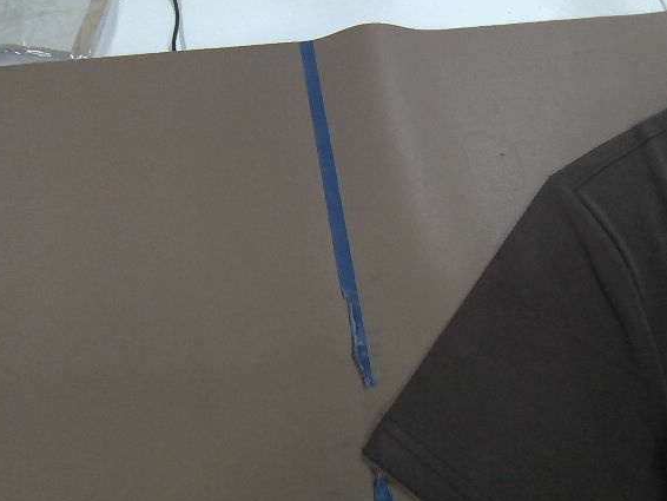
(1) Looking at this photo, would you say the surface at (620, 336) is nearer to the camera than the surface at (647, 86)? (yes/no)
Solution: Yes.
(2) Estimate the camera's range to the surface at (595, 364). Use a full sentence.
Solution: The scene depth at the surface at (595, 364) is 31.8cm.
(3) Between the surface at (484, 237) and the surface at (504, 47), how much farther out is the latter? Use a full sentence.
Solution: The depth of the surface at (504, 47) minus the depth of the surface at (484, 237) comes out to 6.7cm.
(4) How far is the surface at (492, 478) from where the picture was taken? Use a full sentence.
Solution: The surface at (492, 478) sits 29.0cm from the camera.
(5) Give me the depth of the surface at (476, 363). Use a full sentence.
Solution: The scene depth at the surface at (476, 363) is 31.6cm.
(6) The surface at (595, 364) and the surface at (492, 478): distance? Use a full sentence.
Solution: The surface at (595, 364) and the surface at (492, 478) are 9.3cm apart.
